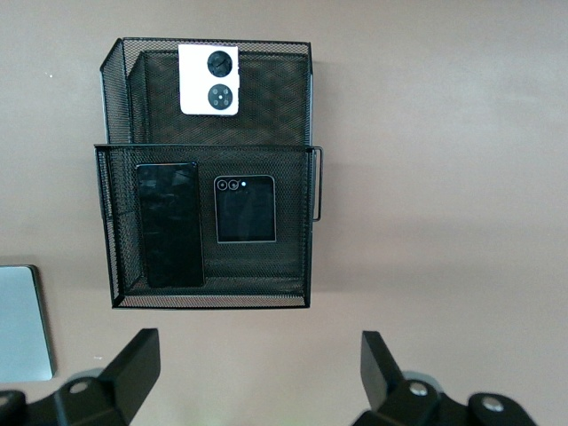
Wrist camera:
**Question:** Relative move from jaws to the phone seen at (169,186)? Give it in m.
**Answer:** 0.125 to the left; 0.064 up; 0.251 forward

